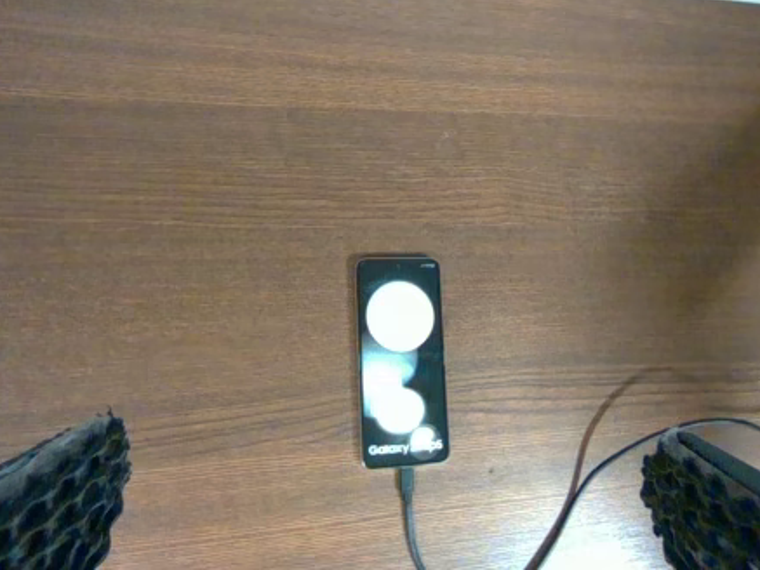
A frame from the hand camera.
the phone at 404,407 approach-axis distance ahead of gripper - 11.0 inches.
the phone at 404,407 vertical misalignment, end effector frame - Down: 9.1 inches.
